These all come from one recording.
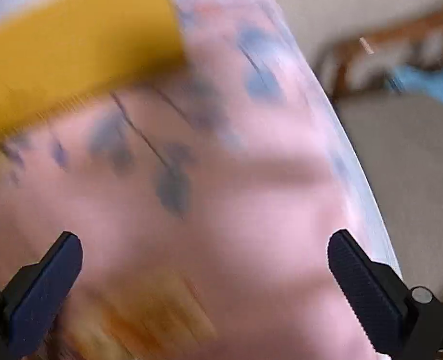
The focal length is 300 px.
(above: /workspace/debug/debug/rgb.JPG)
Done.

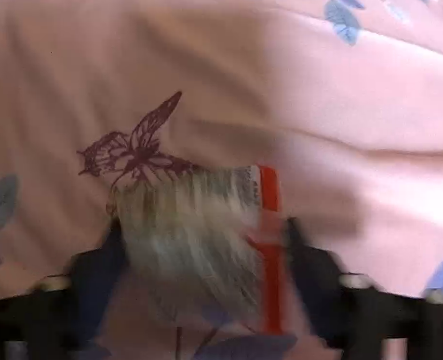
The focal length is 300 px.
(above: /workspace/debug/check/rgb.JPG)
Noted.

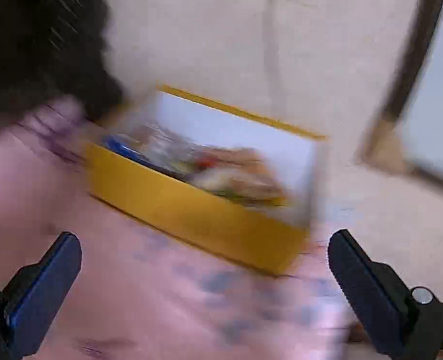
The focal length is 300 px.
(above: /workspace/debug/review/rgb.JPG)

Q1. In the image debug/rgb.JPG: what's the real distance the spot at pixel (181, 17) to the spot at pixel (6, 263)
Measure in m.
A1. Somewhere around 0.288m.

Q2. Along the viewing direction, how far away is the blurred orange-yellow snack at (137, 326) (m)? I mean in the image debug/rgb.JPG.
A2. About 0.166m.

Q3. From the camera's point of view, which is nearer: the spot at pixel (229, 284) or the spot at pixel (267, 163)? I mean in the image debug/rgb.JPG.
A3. The spot at pixel (229, 284), it seems.

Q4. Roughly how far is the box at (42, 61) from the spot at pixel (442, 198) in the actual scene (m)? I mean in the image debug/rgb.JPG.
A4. 0.574m or so.

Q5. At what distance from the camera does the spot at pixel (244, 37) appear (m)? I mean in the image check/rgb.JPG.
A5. Around 0.150m.

